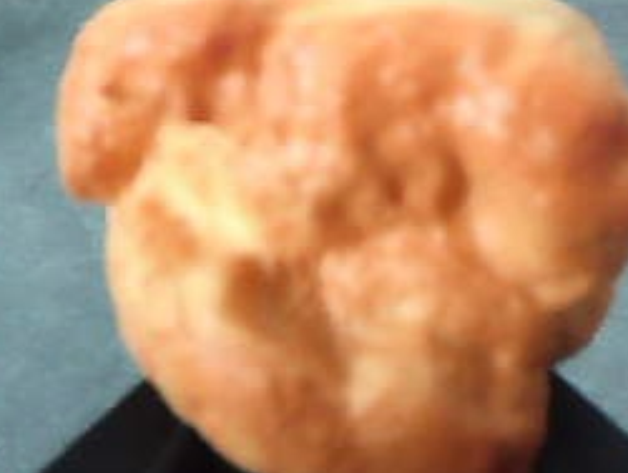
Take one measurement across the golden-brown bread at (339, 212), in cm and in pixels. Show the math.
Physical span ~ 4.7 cm
Edge pixels: (63, 77), (591, 335)
Apparent span = sqrt((591 - 63)**2 + (335 - 77)**2) = 588 px
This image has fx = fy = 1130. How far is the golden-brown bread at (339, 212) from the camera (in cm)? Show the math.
Distance = focal length * physical span / apparent span = 1130 * 4.7 / 588 = 9.0 cm
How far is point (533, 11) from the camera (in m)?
0.093
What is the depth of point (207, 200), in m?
0.085
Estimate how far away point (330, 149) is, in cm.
8.3
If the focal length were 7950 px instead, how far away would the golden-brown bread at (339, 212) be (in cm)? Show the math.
Distance = focal length * physical span / apparent span = 7950 * 4.7 / 588 = 63.5 cm
